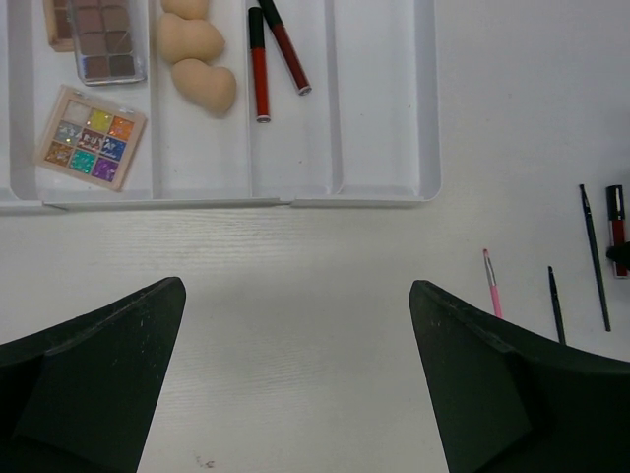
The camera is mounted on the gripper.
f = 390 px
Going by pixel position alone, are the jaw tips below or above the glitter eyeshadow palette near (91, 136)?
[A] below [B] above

A

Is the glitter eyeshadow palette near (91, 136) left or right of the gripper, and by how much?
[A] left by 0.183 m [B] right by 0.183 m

A

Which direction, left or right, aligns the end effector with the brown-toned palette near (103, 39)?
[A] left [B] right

A

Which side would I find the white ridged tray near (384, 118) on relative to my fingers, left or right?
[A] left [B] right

B

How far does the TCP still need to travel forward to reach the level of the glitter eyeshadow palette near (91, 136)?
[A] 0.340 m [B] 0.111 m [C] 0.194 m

C

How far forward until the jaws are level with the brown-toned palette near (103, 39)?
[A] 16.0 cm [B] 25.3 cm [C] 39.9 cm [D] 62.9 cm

B

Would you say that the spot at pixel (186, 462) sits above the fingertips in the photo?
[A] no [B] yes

A

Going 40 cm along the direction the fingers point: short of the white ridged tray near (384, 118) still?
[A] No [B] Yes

A

